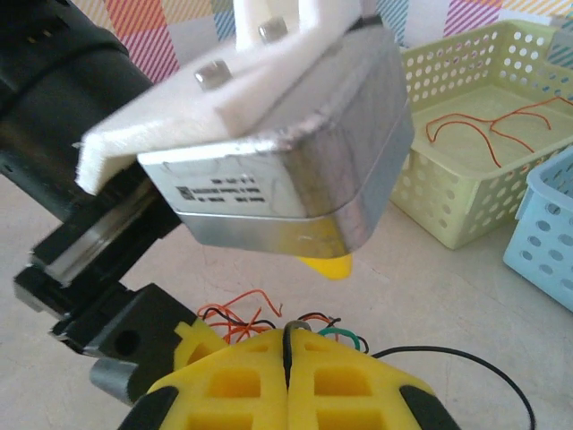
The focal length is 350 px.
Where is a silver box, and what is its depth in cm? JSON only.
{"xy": [299, 187], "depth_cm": 5.1}
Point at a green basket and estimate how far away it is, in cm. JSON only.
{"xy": [486, 72], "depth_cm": 46.4}
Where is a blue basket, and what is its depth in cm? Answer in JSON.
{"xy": [540, 250], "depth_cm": 23.5}
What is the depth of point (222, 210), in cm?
6.4
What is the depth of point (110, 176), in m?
0.086
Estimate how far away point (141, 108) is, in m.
0.066
